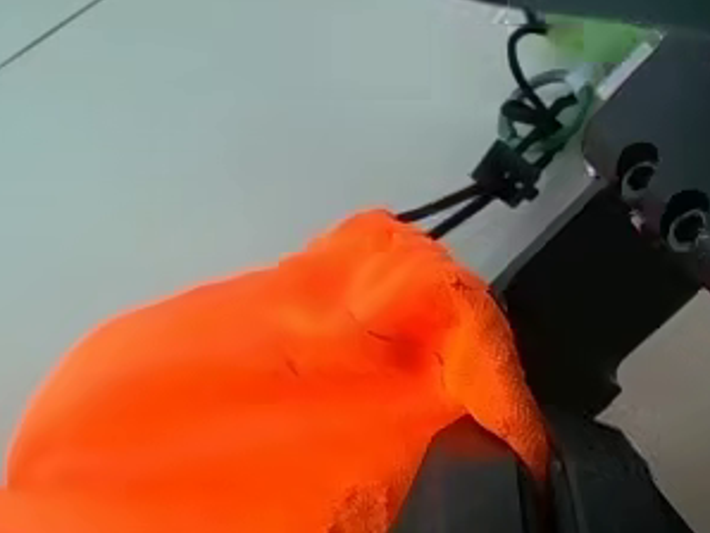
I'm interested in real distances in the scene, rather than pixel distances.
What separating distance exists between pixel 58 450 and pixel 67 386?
0.038 feet

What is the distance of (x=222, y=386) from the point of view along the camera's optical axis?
0.139m

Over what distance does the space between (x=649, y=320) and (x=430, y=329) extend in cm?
3.1

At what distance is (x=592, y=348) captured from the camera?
0.118m

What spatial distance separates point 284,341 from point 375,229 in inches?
0.80

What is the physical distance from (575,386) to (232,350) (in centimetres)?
5.1

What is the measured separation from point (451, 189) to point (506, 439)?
0.129 meters

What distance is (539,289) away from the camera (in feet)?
0.380

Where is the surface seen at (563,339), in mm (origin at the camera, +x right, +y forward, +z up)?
(26, 117, -9)

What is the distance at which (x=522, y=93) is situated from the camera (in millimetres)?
214

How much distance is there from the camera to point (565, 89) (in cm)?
21.2

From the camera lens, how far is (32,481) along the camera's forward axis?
0.164m

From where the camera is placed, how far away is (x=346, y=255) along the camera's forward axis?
5.08 inches

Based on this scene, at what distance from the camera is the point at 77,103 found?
29.0cm

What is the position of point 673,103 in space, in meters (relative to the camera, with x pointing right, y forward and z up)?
(0.035, 0.104, 0.018)

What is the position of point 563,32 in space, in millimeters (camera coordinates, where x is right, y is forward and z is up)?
(50, 230, 56)

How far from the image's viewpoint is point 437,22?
0.260 m
